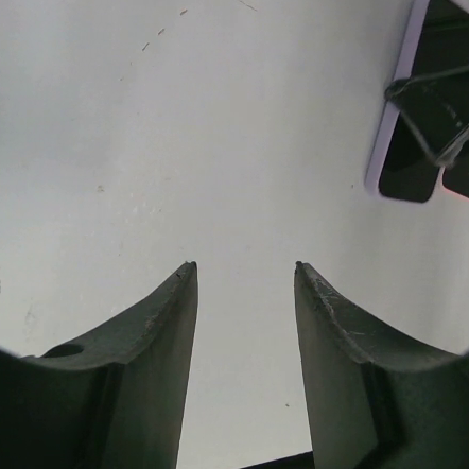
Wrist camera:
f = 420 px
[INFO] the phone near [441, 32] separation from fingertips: 26 cm
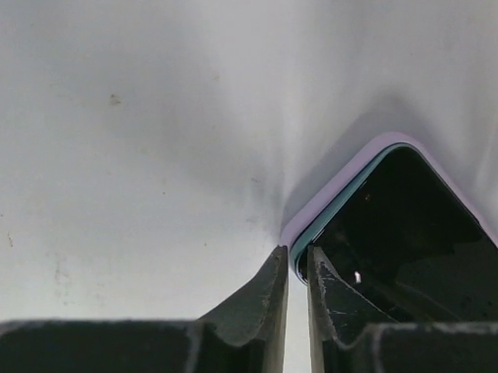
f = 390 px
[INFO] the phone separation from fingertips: 5 cm
